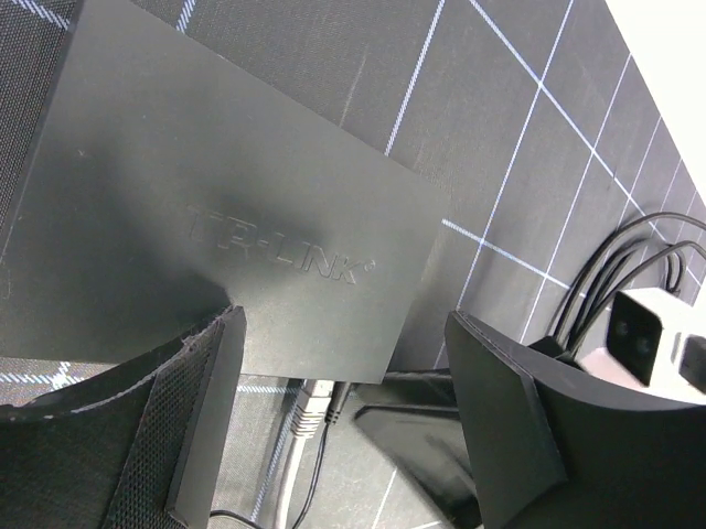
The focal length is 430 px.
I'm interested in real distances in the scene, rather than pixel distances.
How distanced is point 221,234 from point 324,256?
44mm

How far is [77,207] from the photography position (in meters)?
0.12

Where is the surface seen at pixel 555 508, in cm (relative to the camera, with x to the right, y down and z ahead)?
(3.5, 4.2, 7.5)

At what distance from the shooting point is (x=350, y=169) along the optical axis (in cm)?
16.9

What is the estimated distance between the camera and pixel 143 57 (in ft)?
0.38

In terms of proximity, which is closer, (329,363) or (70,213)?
(70,213)

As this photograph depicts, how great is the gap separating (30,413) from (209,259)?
0.08 m

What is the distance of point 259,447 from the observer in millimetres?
208

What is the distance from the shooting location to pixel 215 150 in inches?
5.29

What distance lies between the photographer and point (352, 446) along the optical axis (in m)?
0.25

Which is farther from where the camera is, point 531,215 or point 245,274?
point 531,215

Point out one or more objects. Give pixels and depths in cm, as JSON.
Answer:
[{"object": "thin black plug", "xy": [338, 397], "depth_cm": 20.8}, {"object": "grey plug", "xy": [307, 406], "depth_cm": 19.9}]

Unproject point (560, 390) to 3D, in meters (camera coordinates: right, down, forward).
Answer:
(0.038, 0.023, 0.078)

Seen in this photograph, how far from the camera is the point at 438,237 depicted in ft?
0.83

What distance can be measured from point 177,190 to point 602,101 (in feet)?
1.11

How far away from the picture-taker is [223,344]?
0.13 meters

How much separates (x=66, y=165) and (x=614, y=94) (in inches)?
15.19

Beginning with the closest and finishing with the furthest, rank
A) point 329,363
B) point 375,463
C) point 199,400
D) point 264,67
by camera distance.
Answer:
point 199,400 → point 264,67 → point 329,363 → point 375,463
